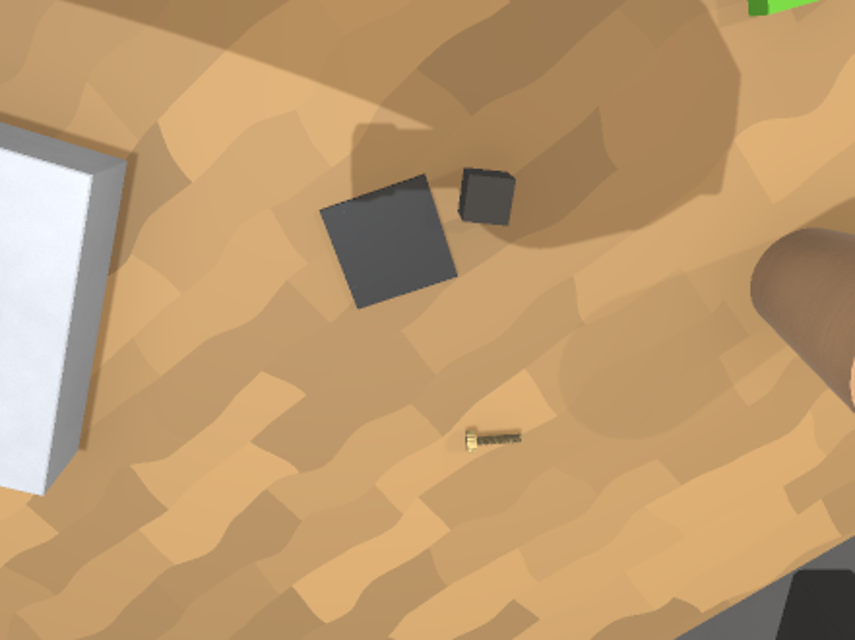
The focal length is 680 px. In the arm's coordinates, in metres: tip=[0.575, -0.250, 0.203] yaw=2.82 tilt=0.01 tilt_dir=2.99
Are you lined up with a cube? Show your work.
Cube: pixel (485, 196)
Going straight down, the gripper lands at: (382, 213)
Error right in the picture ≈ 0.046 m
Error up in the picture ≈ 0.011 m
Picture right, in the arm's axes = (cos(yaw), sin(yaw)) = (cos(2.82), sin(2.82)) = (-0.949, 0.316)
Picture up, in the arm's axes = (-sin(yaw), cos(yaw)) = (-0.316, -0.949)
Move = error right × picture right + error up × picture up = 0.046 × (-0.949, 0.316) + 0.011 × (-0.316, -0.949) = (-0.047, 0.004) m
Goal = tip + move = (0.575, -0.250) + (-0.047, 0.004) = (0.528, -0.246) m
Length of the move = √((-0.047)² + 0.004²) = 0.047 m
Lined up (within 0.02 m)? 0.047 ≥ 0.02, so no
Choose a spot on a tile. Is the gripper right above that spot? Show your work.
Tile: pixel (390, 241)
Going straight down, the gripper lands at: (382, 213)
Error right in the picture ≈ 0.003 m
Error up in the picture ≈ -0.014 m
Picture right, in the arm's axes = (cos(yaw), sin(yaw)) = (cos(2.82), sin(2.82)) = (-0.949, 0.316)
Picture up, in the arm's axes = (-sin(yaw), cos(yaw)) = (-0.316, -0.949)
Move = error right × picture right + error up × picture up = 0.003 × (-0.949, 0.316) + (-0.014) × (-0.316, -0.949) = (0.002, 0.014) m
Goal = tip + move = (0.575, -0.250) + (0.002, 0.014) = (0.577, -0.236) m
Length of the move = √(0.002² + 0.014²) = 0.014 m
Lined up (within 0.02 m)? 0.014 < 0.02, so yes
